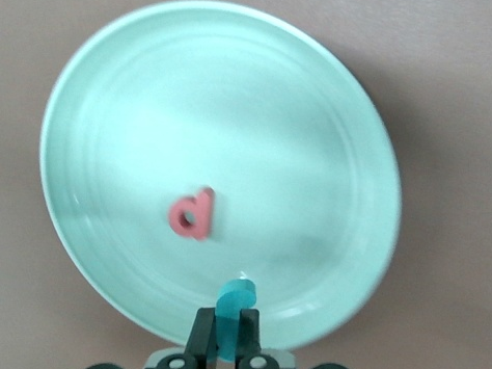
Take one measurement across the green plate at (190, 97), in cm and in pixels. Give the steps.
Real span: about 18.9 cm
Edge pixels: (41, 165), (397, 181)
Span in the image = sqrt((397 - 41)^2 + (181 - 165)^2) = 356 px
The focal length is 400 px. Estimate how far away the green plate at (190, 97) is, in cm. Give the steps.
Distance = focal length * real span / span in the image = 400 * 18.9 / 356 = 21.2 cm
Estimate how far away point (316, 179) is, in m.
0.214
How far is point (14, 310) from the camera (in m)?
0.306
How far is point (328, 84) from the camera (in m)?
0.188
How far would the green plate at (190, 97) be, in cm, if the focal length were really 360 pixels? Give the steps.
Distance = focal length * real span / span in the image = 360 * 18.9 / 356 = 19.1 cm
